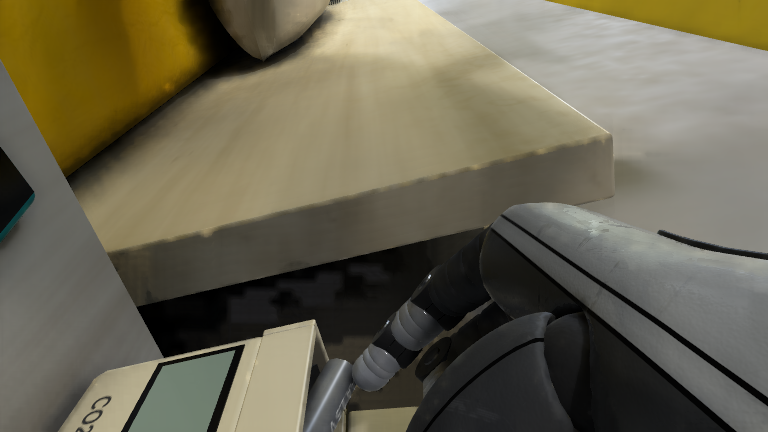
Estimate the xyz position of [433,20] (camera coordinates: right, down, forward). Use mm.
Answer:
(78, -309, 837)

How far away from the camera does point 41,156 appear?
22.7cm

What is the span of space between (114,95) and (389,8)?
784mm

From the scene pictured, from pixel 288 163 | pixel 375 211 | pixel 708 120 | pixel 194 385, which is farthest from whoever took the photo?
pixel 708 120

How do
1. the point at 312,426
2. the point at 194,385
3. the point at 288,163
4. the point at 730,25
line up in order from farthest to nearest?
the point at 730,25 → the point at 288,163 → the point at 194,385 → the point at 312,426

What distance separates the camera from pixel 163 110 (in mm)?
684

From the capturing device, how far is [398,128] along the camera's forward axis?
383mm

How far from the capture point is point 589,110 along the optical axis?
73.6cm

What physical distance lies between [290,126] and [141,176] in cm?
12.8

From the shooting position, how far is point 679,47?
2.954 feet

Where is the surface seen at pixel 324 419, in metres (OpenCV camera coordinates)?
(-0.020, 0.068, 0.176)

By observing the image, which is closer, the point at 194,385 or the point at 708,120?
the point at 194,385

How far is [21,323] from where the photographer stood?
7.67 inches

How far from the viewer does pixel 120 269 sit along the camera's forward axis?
30.9cm

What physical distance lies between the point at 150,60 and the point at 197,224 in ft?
1.295

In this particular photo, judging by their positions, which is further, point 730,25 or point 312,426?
point 730,25

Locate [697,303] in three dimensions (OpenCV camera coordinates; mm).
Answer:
(39, 11, 66)

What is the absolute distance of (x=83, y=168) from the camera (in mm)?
502

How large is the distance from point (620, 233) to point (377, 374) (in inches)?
4.46

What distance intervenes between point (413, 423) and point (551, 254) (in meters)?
0.040

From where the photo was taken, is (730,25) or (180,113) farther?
(730,25)

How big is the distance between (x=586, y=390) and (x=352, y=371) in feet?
0.412

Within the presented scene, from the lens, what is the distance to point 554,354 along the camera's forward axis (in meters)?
0.081
